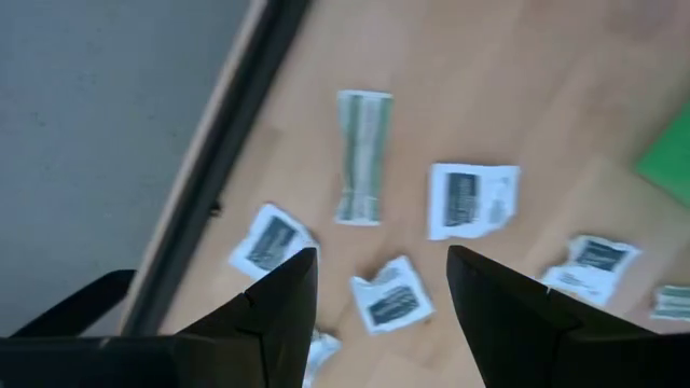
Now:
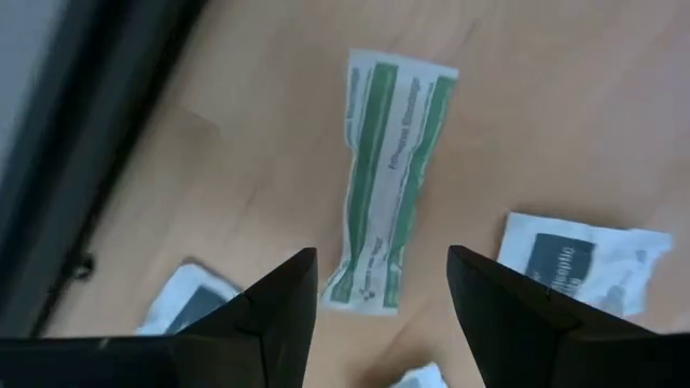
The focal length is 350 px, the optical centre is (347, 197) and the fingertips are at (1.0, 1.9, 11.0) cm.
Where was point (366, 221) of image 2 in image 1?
[356, 173]
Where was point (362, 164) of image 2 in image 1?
[350, 144]
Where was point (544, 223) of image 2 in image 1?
[451, 167]
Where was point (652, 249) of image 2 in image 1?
[511, 176]
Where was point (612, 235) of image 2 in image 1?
[488, 170]
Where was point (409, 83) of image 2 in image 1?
[367, 102]
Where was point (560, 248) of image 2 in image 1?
[460, 179]
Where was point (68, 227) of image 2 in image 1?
[212, 188]
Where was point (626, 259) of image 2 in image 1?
[498, 182]
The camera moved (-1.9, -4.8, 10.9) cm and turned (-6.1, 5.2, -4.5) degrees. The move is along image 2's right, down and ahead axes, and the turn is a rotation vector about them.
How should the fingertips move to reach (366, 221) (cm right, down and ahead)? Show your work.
Match in image 1: (356, 173)
Lens distortion: small
With the camera's turn undone = (356, 173) rotated by (6.1, -5.2, 4.5) degrees = (327, 135)
Disparity in y = 135 - 221 = -86 px
Pixels from centre = 135 - 197 = -62 px
Depth = (focal length * move down - pixels from centre * move ahead) / disparity = (350 * (-4.8) - (-62) * 10.9) / (-86) = (-1680 - (-675.8)) / (-86) = -1004.2 / (-86) = 11.7 cm
Right of the camera = (x - centre x) * depth / focal length = (366 - 347) * 11.7 / 350 = 0.6 cm
Down from the camera = (y - centre y) * depth / focal length = (221 - 197) * 11.7 / 350 = 0.8 cm
Offset = (right, down, depth) - fingertips = (0.6, 0.8, 11.7) - (1.0, 1.9, 11.0) = (-0.4, -1.1, 0.7) cm
Between the fingers? maybe
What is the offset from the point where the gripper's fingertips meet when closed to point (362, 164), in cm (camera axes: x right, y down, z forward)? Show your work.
Match in image 1: (350, 144)
Lens distortion: small
With the camera's turn undone = (350, 144) rotated by (6.1, -5.2, 4.5) degrees = (324, 104)
Disparity in y = 104 - 164 = -60 px
Pixels from centre = 104 - 197 = -93 px
Depth = (focal length * move down - pixels from centre * move ahead) / disparity = (350 * (-4.8) - (-93) * 10.9) / (-60) = (-1680 - (-1013.7)) / (-60) = -666.3 / (-60) = 11.1 cm
Right of the camera = (x - centre x) * depth / focal length = (362 - 347) * 11.1 / 350 = 0.5 cm
Down from the camera = (y - centre y) * depth / focal length = (164 - 197) * 11.1 / 350 = -1.0 cm
Offset = (right, down, depth) - fingertips = (0.5, -1.0, 11.1) - (1.0, 1.9, 11.0) = (-0.5, -2.9, 0.1) cm
Between the fingers? no
